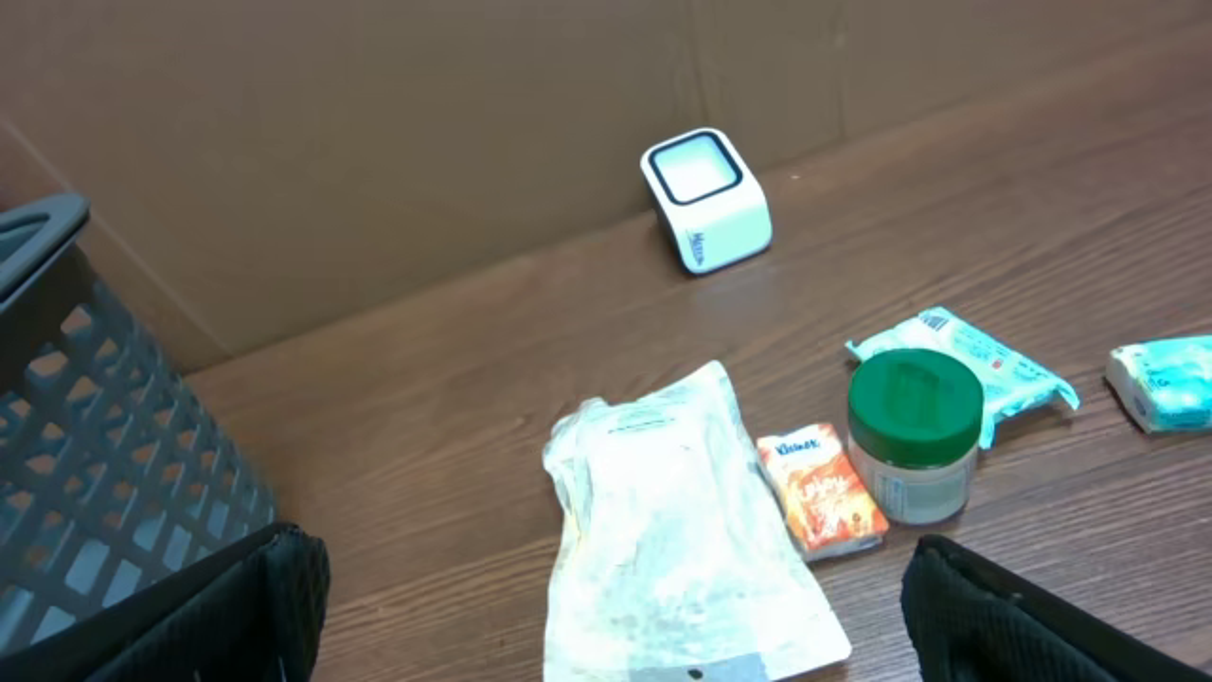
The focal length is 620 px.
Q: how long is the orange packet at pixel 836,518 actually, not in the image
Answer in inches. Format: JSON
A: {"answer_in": 3.0}
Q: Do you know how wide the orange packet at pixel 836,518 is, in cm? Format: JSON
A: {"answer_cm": 4.7}
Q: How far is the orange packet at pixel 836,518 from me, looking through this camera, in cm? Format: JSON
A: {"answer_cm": 34.6}
